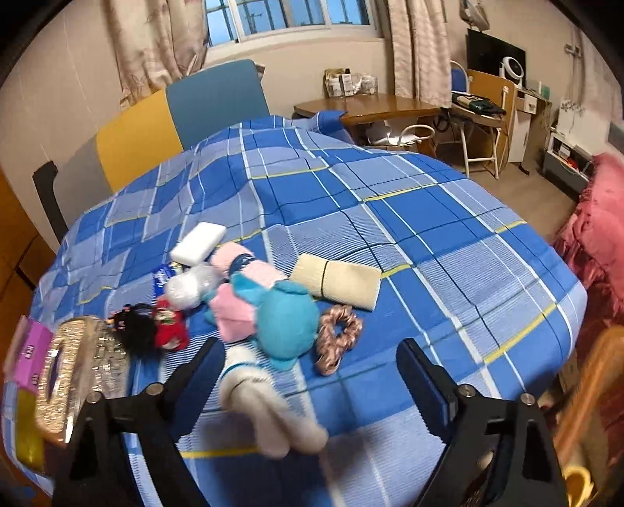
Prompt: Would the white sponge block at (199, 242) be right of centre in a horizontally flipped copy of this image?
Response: Yes.

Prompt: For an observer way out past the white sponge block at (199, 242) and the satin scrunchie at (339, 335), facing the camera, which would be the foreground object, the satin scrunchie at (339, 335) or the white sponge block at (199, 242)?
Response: The white sponge block.

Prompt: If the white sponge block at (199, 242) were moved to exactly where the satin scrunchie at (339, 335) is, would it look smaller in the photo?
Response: No.

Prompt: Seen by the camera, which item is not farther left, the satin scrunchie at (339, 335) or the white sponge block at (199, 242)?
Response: The satin scrunchie.

